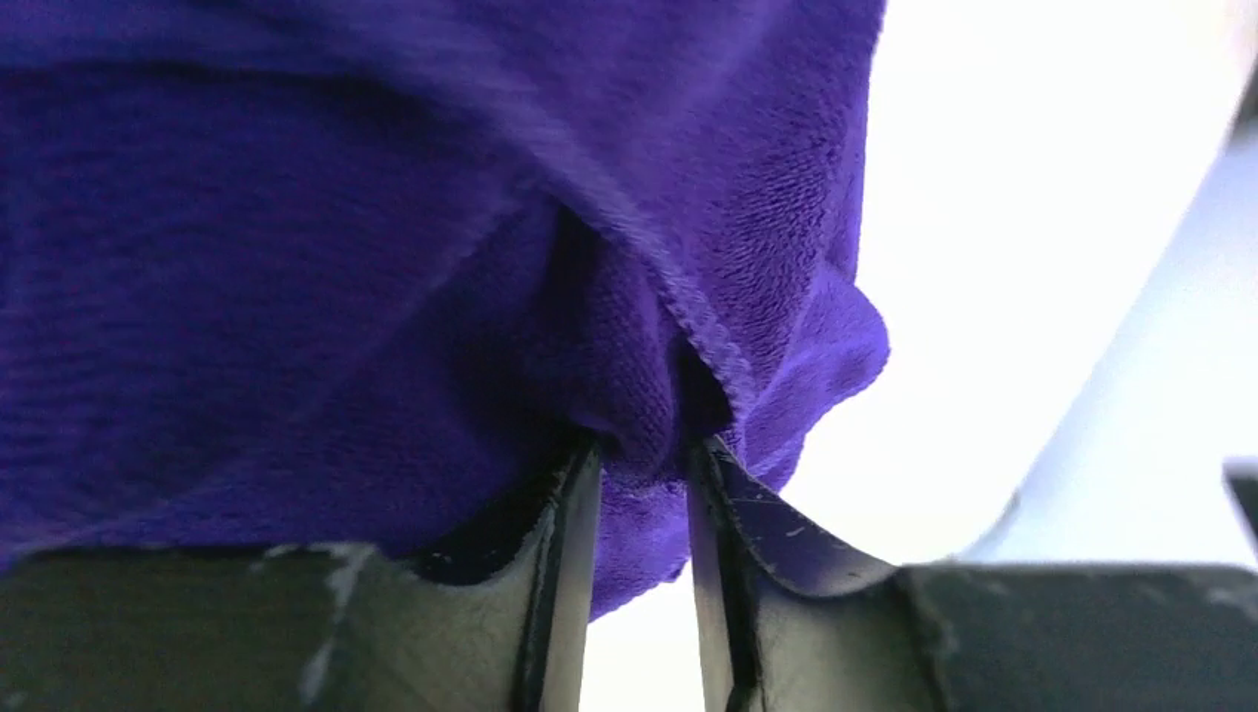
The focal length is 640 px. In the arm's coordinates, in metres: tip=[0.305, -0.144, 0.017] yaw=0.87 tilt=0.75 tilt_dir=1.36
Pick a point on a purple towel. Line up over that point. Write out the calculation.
Purple towel: at (408, 230)
Going straight down, the gripper lands at: (639, 439)
Gap right in the picture ≈ -0.044 m
Gap up in the picture ≈ 0.061 m
Picture right, in the arm's axes = (cos(yaw), sin(yaw)) = (cos(0.87), sin(0.87)) = (0.645, 0.764)
Picture up, in the arm's axes = (-sin(yaw), cos(yaw)) = (-0.764, 0.645)
Move = gap right * picture right + gap up * picture up = -0.044 * (0.645, 0.764) + 0.061 * (-0.764, 0.645) = (-0.075, 0.006) m
Goal = tip + move = (0.305, -0.144) + (-0.075, 0.006) = (0.230, -0.138) m
Distance to move = sqrt((-0.075)^2 + 0.006^2) = 0.075 m
Already lined up (within 0.02 m)? 0.075 >= 0.02, so no
